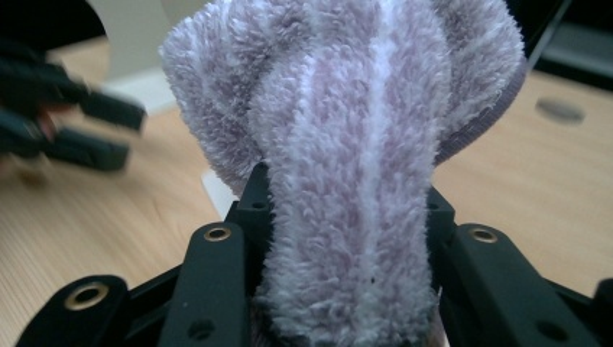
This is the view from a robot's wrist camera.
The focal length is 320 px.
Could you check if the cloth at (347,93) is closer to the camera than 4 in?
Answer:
Yes.
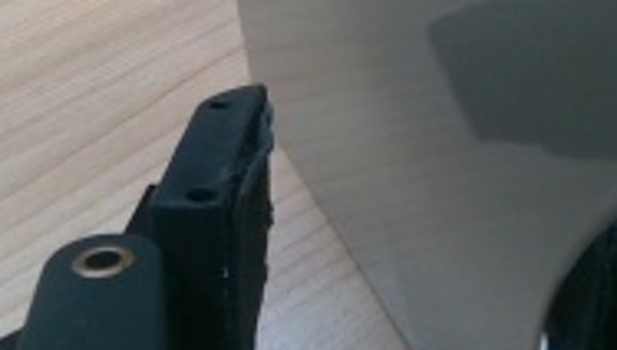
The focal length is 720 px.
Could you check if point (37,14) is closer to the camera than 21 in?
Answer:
Yes.
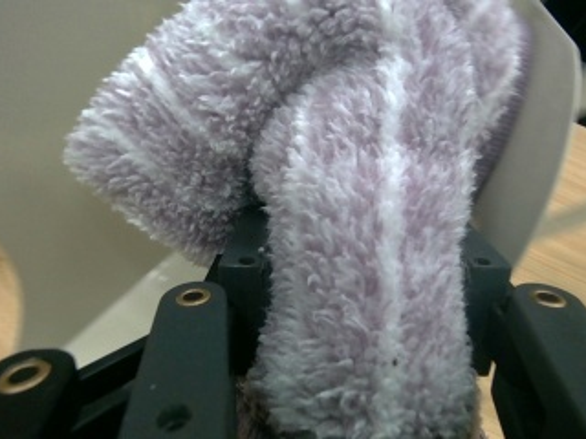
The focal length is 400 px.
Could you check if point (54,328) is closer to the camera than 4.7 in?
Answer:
No.
